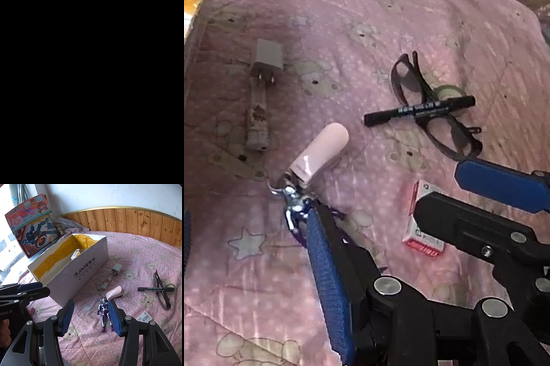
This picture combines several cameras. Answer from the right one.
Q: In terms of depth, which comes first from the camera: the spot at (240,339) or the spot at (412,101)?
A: The spot at (240,339).
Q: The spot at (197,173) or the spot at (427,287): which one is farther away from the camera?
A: The spot at (427,287).
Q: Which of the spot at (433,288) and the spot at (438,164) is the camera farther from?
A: The spot at (438,164).
